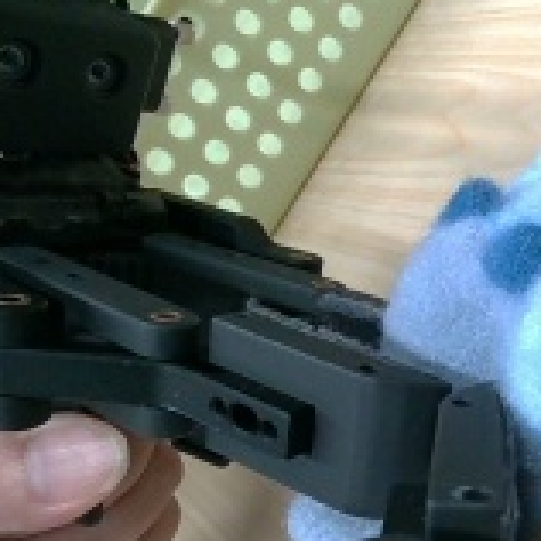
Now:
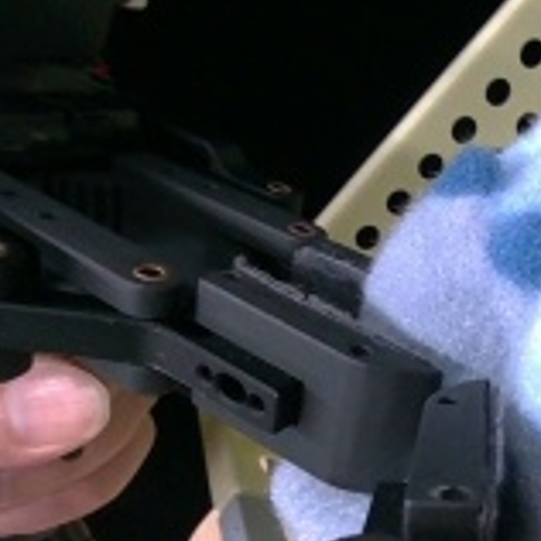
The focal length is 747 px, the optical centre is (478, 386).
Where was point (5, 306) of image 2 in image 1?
moved
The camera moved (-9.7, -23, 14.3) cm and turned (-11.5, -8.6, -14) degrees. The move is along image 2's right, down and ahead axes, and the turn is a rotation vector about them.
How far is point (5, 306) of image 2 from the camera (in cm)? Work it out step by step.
In image 1: it moved, so can't triangulate
Depth ≈ 11.1 cm
